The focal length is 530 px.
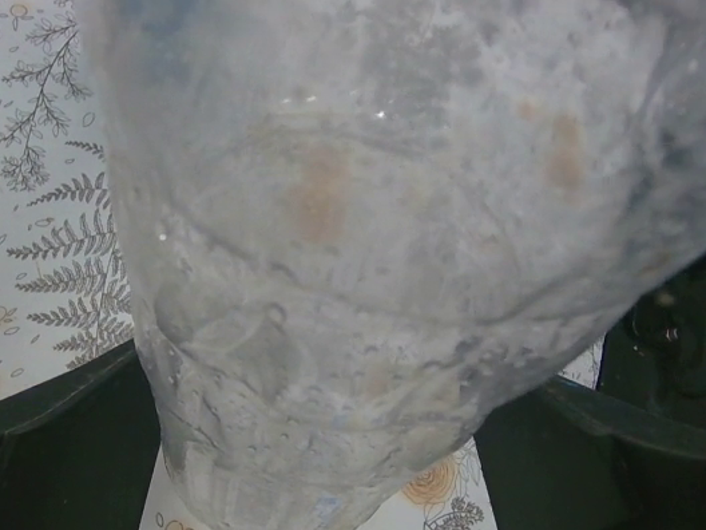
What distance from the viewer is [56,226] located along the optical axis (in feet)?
0.915

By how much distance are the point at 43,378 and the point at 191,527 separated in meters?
0.108

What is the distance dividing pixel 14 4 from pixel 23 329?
202 mm

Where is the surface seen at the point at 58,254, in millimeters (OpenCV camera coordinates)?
(-160, -6, 275)

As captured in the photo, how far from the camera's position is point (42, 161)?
0.286m

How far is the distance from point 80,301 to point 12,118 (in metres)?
0.115

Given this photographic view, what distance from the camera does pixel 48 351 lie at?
0.259m

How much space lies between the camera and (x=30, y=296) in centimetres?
26.4

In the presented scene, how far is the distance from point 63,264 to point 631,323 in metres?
0.394

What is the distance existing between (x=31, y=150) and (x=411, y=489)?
293mm

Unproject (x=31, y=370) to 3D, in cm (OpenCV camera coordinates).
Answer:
(-16.3, 5.3, 25.4)

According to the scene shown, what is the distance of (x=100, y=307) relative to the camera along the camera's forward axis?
275 mm

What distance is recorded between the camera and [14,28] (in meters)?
0.303

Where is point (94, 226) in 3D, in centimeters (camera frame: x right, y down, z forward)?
(-14.6, -2.1, 28.6)

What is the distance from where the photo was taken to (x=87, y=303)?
0.273 meters

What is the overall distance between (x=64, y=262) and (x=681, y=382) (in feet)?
1.427

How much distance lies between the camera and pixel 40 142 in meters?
0.289

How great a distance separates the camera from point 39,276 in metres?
0.268
